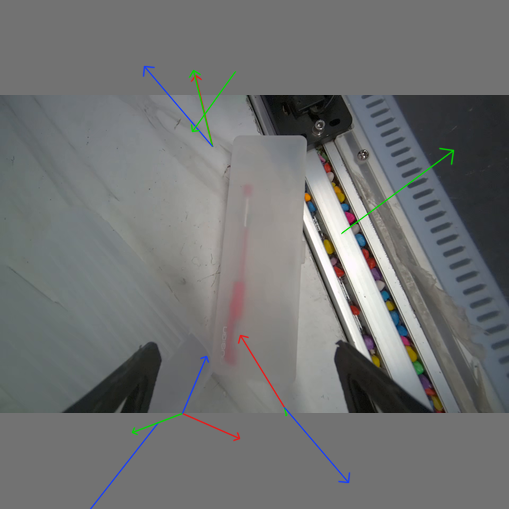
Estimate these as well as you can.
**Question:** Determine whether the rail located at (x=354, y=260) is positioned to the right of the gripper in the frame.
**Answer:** Yes

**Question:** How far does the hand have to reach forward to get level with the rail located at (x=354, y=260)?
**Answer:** Roughly 3.3 inches

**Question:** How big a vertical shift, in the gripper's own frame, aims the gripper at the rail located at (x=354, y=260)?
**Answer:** Up: 0.2 inches

